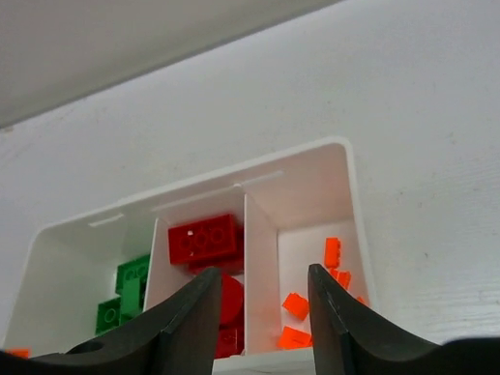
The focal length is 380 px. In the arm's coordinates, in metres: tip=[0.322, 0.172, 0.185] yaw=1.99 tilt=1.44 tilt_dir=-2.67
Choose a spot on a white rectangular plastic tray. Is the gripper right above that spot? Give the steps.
White rectangular plastic tray: pixel (293, 196)
Where the gripper would land: (363, 358)
Error right in the picture: about -0.029 m
Error up in the picture: about 0.117 m
Picture right, in the arm's axes = (cos(yaw), sin(yaw)) = (cos(1.99), sin(1.99)) = (-0.407, 0.913)
Picture up, in the arm's axes = (-sin(yaw), cos(yaw)) = (-0.913, -0.407)
Move = error right * picture right + error up * picture up = -0.029 * (-0.407, 0.913) + 0.117 * (-0.913, -0.407) = (-0.095, -0.074) m
Goal = tip + move = (0.322, 0.172) + (-0.095, -0.074) = (0.227, 0.098) m
Length of the move = sqrt((-0.095)^2 + (-0.074)^2) = 0.120 m
Lined up (within 0.02 m)? 0.120 >= 0.02, so no
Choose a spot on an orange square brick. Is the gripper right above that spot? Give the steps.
Orange square brick: pixel (293, 337)
Where the gripper would land: (363, 358)
Error right in the picture: about -0.045 m
Error up in the picture: about 0.016 m
Picture right, in the arm's axes = (cos(yaw), sin(yaw)) = (cos(1.99), sin(1.99)) = (-0.407, 0.913)
Picture up, in the arm's axes = (-sin(yaw), cos(yaw)) = (-0.913, -0.407)
Move = error right * picture right + error up * picture up = -0.045 * (-0.407, 0.913) + 0.016 * (-0.913, -0.407) = (0.004, -0.048) m
Goal = tip + move = (0.322, 0.172) + (0.004, -0.048) = (0.326, 0.124) m
Length of the move = sqrt(0.004^2 + (-0.048)^2) = 0.048 m
Lined up (within 0.02 m)? 0.048 >= 0.02, so no
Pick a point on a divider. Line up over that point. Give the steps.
Divider: pixel (263, 328)
Where the gripper would land: (363, 358)
Error right in the picture: about -0.059 m
Error up in the picture: about 0.018 m
Picture right, in the arm's axes = (cos(yaw), sin(yaw)) = (cos(1.99), sin(1.99)) = (-0.407, 0.913)
Picture up, in the arm's axes = (-sin(yaw), cos(yaw)) = (-0.913, -0.407)
Move = error right * picture right + error up * picture up = -0.059 * (-0.407, 0.913) + 0.018 * (-0.913, -0.407) = (0.008, -0.061) m
Goal = tip + move = (0.322, 0.172) + (0.008, -0.061) = (0.330, 0.111) m
Length of the move = sqrt(0.008^2 + (-0.061)^2) = 0.062 m
Lined up to begin with (within 0.02 m)? 0.062 >= 0.02, so no
